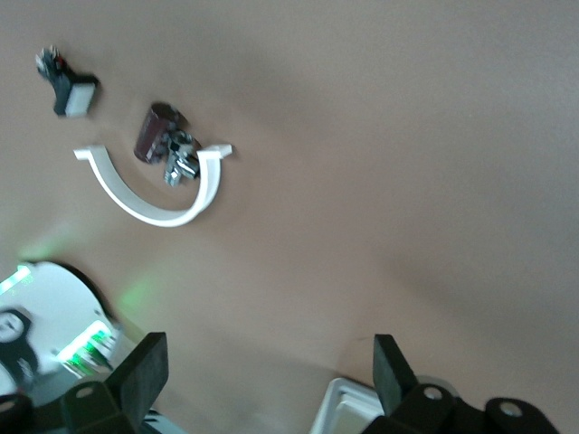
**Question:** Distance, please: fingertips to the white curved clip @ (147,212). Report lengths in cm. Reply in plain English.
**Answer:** The gap is 31.1 cm.

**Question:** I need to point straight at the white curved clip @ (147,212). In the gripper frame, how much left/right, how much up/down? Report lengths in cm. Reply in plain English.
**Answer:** Go 16.3 cm to the left and 4.9 cm up.

